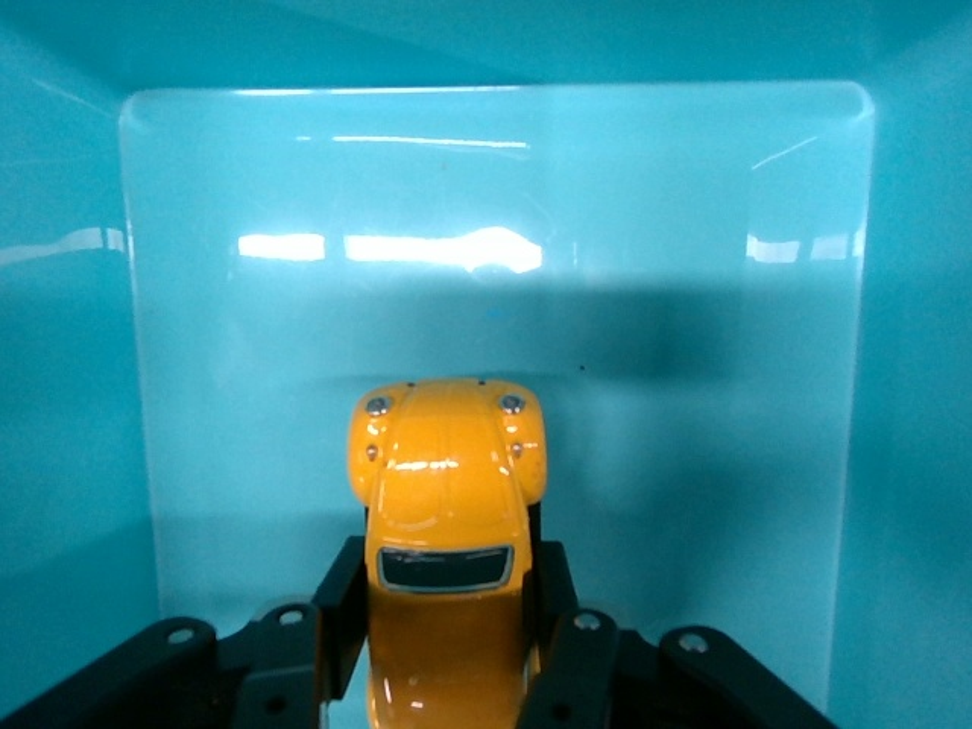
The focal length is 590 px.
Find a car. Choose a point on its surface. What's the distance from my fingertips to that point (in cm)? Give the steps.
Where the fingertips would meet: pixel (453, 593), depth ≈ 16.4 cm
Car: pixel (450, 473), depth ≈ 12.8 cm
Ahead = object depth - fingertip depth = 12.8 - 16.4 = -3.6 cm
Right of the fingertips ≈ 0.2 cm
Down from the fingertips ≈ -4.0 cm
Total distance = √(ahead² + right² + down²) = √((-3.6)² + 0.2² + (-4.0)²) = 5.4 cm
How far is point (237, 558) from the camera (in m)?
0.191
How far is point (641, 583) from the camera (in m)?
0.189
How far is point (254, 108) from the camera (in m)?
0.171
